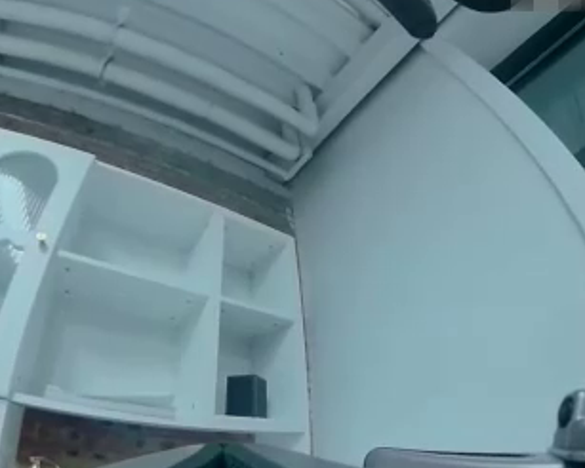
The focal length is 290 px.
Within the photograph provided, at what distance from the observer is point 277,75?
1.589 metres

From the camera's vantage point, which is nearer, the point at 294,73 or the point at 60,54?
the point at 60,54

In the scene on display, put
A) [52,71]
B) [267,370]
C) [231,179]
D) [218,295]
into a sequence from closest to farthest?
[218,295] < [267,370] < [52,71] < [231,179]

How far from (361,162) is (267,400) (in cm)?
113.9

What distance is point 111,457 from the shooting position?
0.510 m

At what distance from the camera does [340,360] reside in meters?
1.076

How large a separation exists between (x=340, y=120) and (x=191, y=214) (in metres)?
1.073

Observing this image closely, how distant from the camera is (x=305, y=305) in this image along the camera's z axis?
135.2 centimetres

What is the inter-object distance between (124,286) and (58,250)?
0.183 metres

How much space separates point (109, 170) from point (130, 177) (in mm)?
63

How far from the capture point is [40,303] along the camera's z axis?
0.444m

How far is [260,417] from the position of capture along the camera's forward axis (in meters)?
0.638

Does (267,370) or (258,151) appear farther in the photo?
(258,151)

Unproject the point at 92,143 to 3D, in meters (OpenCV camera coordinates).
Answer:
(-0.855, -0.452, 1.101)

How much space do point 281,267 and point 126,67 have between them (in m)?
1.087

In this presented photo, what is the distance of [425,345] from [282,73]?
149.3 cm

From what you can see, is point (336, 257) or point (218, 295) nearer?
point (218, 295)

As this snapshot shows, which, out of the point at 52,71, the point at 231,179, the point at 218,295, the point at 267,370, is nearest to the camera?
the point at 218,295

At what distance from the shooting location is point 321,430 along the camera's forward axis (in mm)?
977

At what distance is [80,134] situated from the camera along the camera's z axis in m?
1.091

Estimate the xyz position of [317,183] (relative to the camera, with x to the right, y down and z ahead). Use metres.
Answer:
(0.138, -0.278, 1.653)

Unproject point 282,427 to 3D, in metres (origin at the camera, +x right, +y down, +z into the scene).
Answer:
(-0.003, 0.467, 0.608)

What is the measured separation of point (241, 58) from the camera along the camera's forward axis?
1.483 metres
